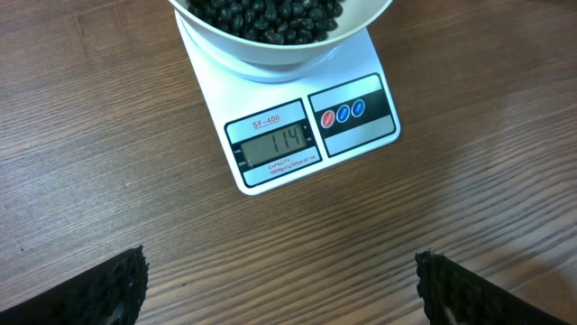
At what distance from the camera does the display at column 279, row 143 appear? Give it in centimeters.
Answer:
24
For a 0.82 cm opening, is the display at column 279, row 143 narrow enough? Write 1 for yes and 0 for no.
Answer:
0
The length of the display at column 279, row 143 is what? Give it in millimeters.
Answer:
50
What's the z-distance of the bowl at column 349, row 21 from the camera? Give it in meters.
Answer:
0.22
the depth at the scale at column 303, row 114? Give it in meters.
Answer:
0.24
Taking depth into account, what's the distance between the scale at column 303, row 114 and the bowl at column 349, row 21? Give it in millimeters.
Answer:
78
